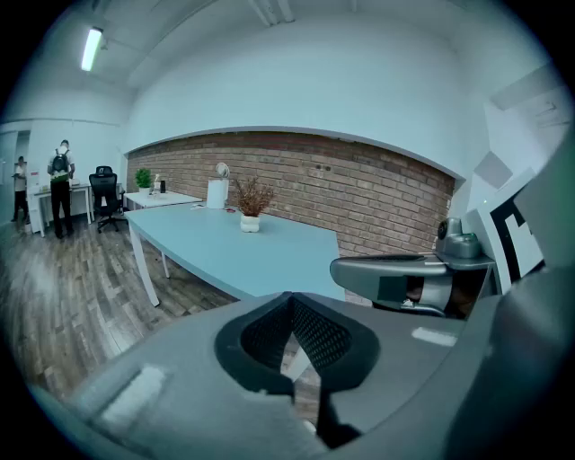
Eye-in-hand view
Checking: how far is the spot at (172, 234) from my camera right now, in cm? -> 45.4
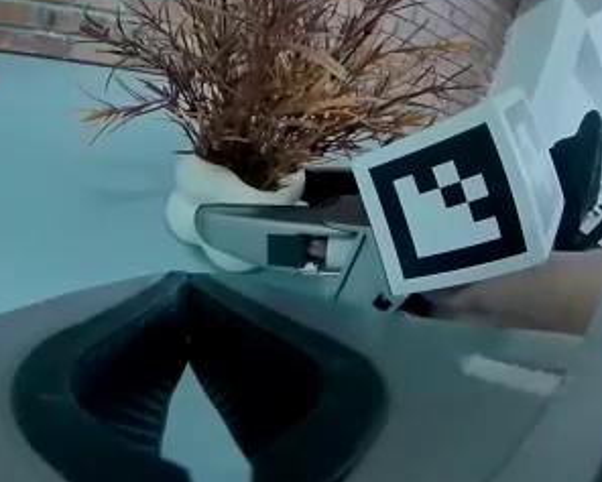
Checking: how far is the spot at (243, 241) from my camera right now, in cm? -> 18.6
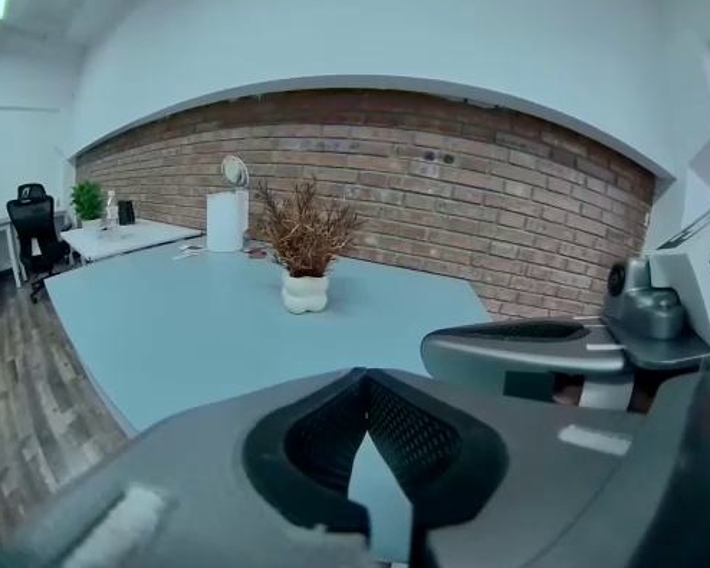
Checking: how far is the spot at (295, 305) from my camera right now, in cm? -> 42.8
